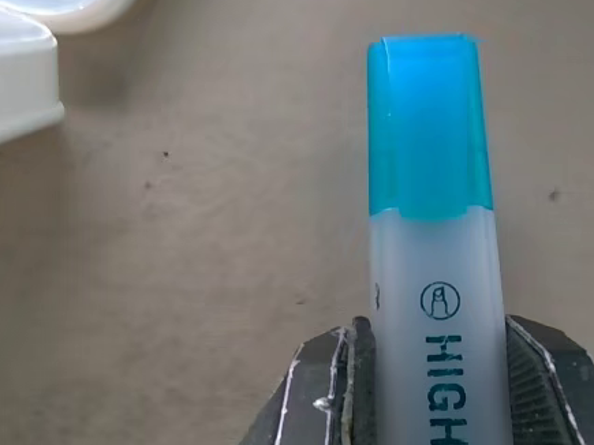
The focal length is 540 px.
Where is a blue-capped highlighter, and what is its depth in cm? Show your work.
Location: (430, 124)
Opposite edges: (374, 328), (503, 321)
Size in the image = sqrt((503 - 374)^2 + (328 - 321)^2) = 129 px
Real size ≈ 2.2 cm
Depth = focal length * real size / size in the image = 540 * 2.2 / 129 = 9.2 cm
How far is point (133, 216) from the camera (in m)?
0.12
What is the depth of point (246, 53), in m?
0.13
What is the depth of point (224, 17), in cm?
12.9
